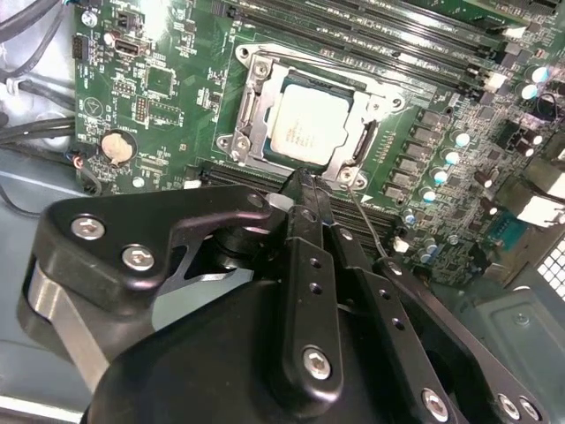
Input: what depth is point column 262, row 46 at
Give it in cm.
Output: 19.4
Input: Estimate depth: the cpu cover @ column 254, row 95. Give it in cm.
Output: 20.4
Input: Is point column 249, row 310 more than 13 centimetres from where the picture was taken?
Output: no
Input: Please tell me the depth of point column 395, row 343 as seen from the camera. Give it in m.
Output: 0.076
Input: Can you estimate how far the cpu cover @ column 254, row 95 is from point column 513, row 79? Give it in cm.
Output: 14.8
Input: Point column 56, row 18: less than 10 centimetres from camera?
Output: no
